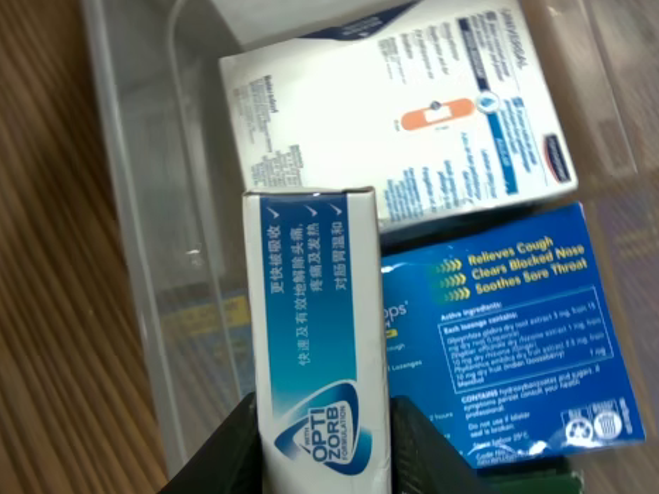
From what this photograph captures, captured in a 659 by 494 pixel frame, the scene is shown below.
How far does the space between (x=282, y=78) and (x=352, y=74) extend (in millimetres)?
25

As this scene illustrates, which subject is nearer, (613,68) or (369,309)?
(369,309)

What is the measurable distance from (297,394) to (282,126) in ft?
0.35

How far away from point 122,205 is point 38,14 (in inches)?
4.31

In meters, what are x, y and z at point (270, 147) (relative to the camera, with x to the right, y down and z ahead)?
(-0.021, -0.035, 0.160)

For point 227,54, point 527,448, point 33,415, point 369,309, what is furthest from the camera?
point 33,415

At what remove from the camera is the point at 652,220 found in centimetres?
18.0

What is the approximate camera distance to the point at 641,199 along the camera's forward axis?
181 mm

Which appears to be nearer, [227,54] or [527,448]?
[527,448]

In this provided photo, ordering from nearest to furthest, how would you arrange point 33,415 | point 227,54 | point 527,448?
1. point 527,448
2. point 227,54
3. point 33,415

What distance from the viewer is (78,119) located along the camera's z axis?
222 millimetres

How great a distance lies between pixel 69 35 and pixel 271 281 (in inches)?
8.64

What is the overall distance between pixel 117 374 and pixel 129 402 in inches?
0.55

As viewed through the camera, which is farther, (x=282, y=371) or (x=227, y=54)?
(x=227, y=54)

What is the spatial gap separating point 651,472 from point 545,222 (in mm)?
113

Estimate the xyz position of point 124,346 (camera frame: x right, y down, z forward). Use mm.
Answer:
(-94, 46, 212)

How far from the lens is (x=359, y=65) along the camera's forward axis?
15.9 centimetres

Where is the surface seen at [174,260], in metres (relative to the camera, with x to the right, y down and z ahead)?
(-0.071, 0.006, 0.210)

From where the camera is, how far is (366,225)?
0.08m

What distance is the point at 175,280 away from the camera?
0.689 feet

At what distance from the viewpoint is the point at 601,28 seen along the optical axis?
0.19 meters

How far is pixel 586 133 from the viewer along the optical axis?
7.31 inches

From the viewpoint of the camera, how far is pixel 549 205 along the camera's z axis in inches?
6.03
